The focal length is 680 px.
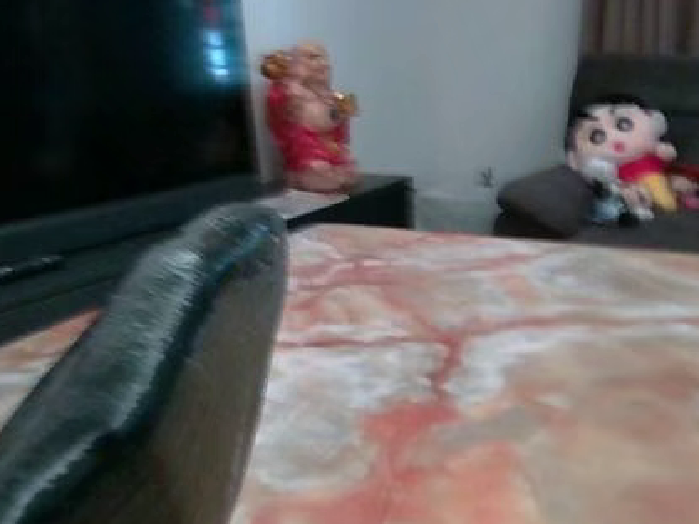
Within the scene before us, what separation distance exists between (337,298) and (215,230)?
0.554 meters

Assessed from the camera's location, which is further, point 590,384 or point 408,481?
point 590,384

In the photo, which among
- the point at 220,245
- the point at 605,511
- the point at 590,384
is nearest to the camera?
the point at 220,245

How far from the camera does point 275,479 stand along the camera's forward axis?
36.8cm

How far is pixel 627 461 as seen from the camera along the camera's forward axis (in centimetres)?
35.3

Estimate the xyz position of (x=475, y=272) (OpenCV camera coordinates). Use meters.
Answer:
(0.128, 0.010, 0.686)

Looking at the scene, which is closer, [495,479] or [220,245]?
[220,245]

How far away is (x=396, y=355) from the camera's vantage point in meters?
0.504

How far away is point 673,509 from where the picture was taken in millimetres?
312

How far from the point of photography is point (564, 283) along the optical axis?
2.074 ft

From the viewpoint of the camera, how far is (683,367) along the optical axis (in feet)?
1.476

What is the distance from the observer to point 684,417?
0.390m

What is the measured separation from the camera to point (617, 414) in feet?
1.306

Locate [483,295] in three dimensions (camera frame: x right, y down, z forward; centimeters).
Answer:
(12.3, 3.0, 61.7)

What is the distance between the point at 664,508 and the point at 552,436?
79mm

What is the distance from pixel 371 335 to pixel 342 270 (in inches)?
7.50

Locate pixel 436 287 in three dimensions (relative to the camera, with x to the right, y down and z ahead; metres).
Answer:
(0.083, 0.024, 0.647)

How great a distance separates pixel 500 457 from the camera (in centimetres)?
36.8

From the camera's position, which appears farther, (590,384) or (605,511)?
(590,384)

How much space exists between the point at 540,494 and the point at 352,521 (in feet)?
0.309

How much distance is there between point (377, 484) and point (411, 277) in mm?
346

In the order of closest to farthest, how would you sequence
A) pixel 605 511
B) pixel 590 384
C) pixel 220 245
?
pixel 220 245 → pixel 605 511 → pixel 590 384

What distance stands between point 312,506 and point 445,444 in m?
0.086
